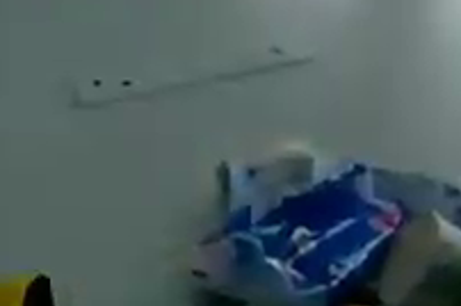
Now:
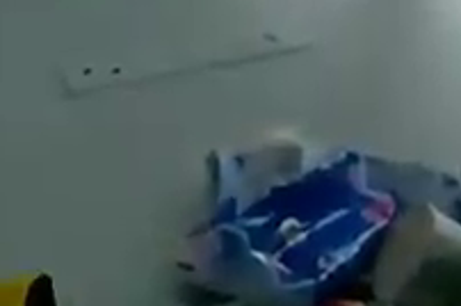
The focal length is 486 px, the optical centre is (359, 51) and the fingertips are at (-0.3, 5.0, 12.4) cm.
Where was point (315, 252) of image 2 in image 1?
[326, 260]
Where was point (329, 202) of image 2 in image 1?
[338, 211]
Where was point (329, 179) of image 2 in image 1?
[338, 189]
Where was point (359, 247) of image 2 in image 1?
[367, 255]
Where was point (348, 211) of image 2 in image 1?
[355, 220]
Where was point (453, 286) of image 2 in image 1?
[457, 291]
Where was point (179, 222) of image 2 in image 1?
[191, 231]
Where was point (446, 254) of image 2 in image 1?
[450, 260]
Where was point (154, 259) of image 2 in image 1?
[167, 266]
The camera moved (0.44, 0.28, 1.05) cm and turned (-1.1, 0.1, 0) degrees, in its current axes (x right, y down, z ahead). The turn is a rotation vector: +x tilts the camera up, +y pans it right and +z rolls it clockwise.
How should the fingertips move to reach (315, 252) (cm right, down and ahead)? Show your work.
In image 1: (326, 260)
Lens distortion: large, but it mostly cancels out here
Corrected for the turn = (326, 260) rotated by (1.1, -0.1, 0) degrees = (325, 249)
Parallax in x = 325 − 315 = 10 px
Pixels from centre = 325 − 359 = -34 px
Depth = (focal length × move right − pixels from centre × move ahead) ÷ parallax = (486 × 0.44 − (-34) × 1.05) ÷ 10 = (213.84 − (-35.7)) ÷ 10 = 249.54 ÷ 10 = 25.0 cm
Right of the camera ≈ -2.4 cm
Down from the camera ≈ 11.0 cm
From the fingertips = (right, down, depth) − fingertips = (-2.4, 11.0, 25.0) − (-0.3, 5.0, 12.4) = (-2.1, 6.0, 12.6) cm
If I closed now, would that point be between the fingertips? no
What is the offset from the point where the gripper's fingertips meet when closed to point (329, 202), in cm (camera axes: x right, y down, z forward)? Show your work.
In image 1: (338, 211)
Lens distortion: small
Corrected for the turn = (338, 211) rotated by (1.1, -0.1, 0) degrees = (337, 201)
Parallax in x = 337 − 329 = 8 px, too small to triangulate
Estimated depth ≈ 28.5 cm
Right of the camera ≈ -1.8 cm
Down from the camera ≈ 9.1 cm
From the fingertips = (right, down, depth) − fingertips = (-1.8, 9.1, 28.5) − (-0.3, 5.0, 12.4) = (-1.5, 4.1, 16.1) cm
If I closed now, would that point be between the fingertips? no
